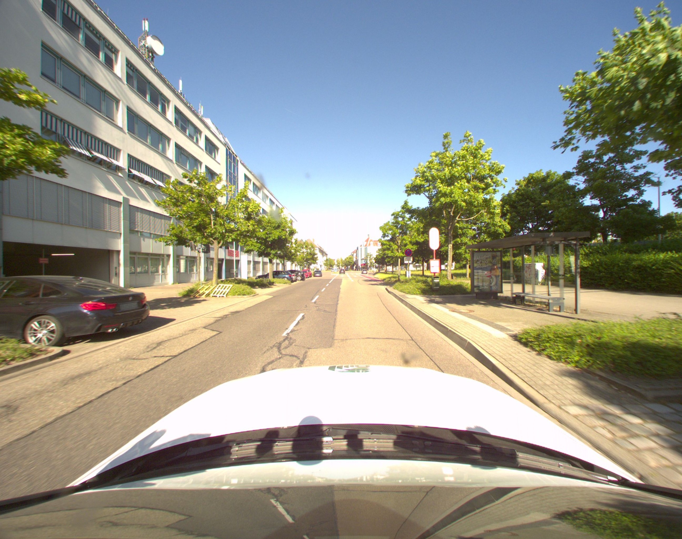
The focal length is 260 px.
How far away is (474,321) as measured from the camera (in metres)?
6.38

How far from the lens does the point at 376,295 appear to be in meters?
14.8

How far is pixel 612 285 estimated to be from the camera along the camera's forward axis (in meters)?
13.1

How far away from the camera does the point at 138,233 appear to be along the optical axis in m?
20.1

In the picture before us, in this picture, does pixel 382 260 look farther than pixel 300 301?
Yes

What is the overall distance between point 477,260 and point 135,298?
12.0 metres

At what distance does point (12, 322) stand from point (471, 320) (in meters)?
10.1

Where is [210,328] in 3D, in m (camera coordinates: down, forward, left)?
(1.58, 6.72, 3.55)

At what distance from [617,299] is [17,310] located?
57.2ft

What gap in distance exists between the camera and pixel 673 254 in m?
11.3

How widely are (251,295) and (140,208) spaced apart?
13.6 metres

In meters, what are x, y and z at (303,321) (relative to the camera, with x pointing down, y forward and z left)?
(1.53, 7.40, 1.23)

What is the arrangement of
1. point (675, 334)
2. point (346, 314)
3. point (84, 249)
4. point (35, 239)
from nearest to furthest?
1. point (675, 334)
2. point (346, 314)
3. point (35, 239)
4. point (84, 249)

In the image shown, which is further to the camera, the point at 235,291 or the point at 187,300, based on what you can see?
the point at 235,291

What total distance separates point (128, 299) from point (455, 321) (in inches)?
311

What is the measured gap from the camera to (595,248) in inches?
652

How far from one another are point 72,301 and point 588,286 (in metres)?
21.0

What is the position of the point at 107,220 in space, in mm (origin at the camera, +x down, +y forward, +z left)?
(-3223, 17439, 16312)

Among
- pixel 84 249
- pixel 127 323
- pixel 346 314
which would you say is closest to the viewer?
pixel 127 323

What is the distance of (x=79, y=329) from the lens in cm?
521

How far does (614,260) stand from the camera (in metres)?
13.1

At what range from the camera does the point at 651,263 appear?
11263 mm

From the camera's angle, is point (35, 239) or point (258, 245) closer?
point (35, 239)
